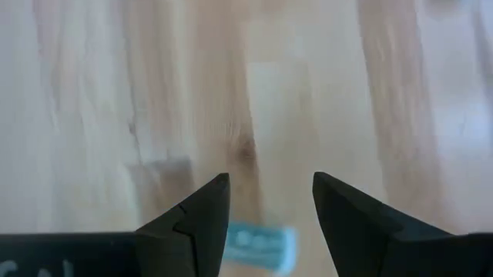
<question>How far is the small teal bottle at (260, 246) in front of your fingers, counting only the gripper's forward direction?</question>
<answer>roughly 3.3 cm</answer>
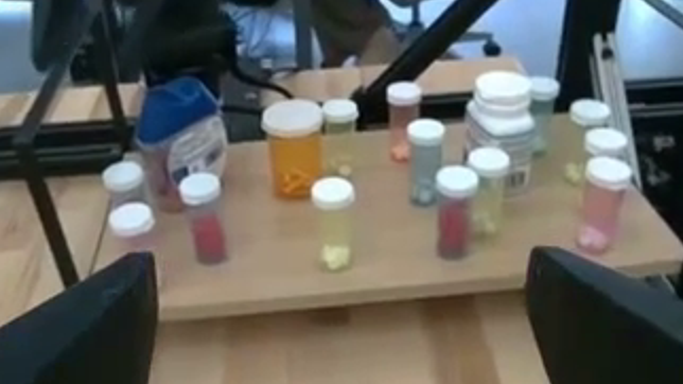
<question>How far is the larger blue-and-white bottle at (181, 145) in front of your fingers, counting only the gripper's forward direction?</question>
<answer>roughly 37.3 cm</answer>
